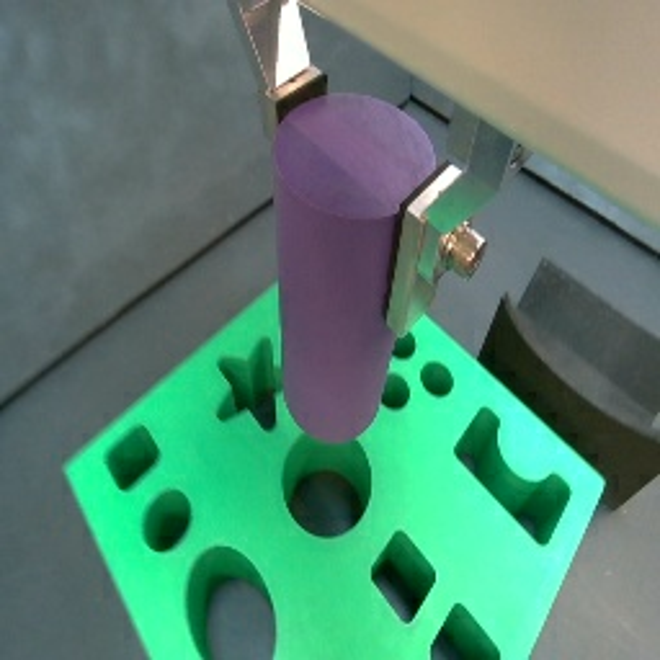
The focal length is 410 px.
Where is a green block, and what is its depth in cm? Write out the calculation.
Location: (181, 452)
Edge pixels: (65, 473), (596, 473)
Apparent size = 596 - 65 = 531 px
Physical size ≈ 31.8 cm
Depth = focal length · physical size / apparent size = 410 · 31.8 / 531 = 24.6 cm
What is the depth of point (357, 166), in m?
0.119
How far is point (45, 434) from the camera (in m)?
0.303
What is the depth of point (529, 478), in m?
0.241
